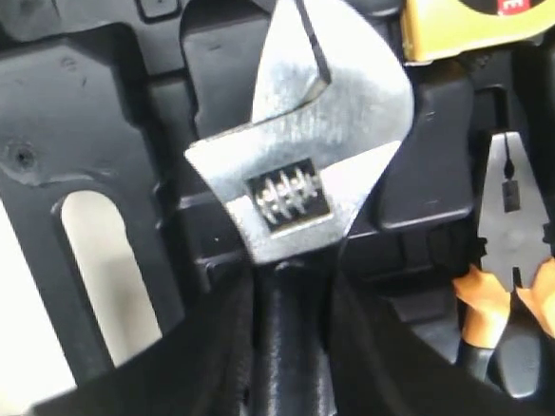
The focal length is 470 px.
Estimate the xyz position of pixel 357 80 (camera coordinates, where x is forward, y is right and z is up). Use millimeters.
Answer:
(107, 19, 30)

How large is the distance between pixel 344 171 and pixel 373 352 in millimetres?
47

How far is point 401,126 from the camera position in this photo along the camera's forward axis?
0.110 meters

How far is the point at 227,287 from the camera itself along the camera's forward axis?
0.101m

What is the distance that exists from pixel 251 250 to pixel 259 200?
1.3 centimetres

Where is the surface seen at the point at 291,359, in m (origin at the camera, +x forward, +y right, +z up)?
(0.110, 0.003, -0.035)

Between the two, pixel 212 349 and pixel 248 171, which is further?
pixel 248 171

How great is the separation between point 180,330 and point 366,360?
0.032 m

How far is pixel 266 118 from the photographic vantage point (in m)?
0.111

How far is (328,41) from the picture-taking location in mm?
105

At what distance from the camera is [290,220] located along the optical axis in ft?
0.381

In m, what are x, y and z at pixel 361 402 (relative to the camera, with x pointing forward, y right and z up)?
(0.085, 0.015, -0.034)

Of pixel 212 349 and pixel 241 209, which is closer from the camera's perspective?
pixel 212 349

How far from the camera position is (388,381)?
69 millimetres

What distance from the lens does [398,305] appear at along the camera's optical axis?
0.169 metres

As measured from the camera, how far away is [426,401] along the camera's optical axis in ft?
0.206

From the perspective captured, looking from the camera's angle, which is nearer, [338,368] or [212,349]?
[212,349]

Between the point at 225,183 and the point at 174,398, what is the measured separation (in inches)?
2.38

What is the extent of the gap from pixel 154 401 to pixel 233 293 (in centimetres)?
4.0

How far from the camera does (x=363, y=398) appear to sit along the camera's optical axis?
0.271 feet

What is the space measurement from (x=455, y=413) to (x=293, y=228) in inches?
2.49
